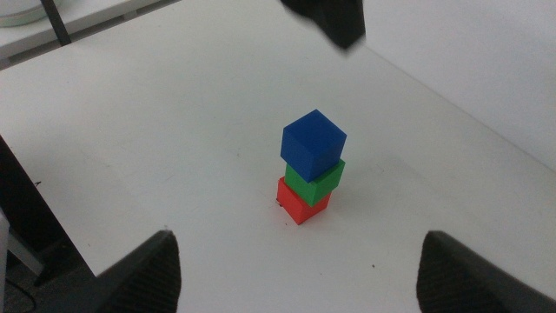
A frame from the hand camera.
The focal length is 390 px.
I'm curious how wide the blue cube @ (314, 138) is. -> 7.1 centimeters
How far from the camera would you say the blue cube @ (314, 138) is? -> 42.4 centimeters
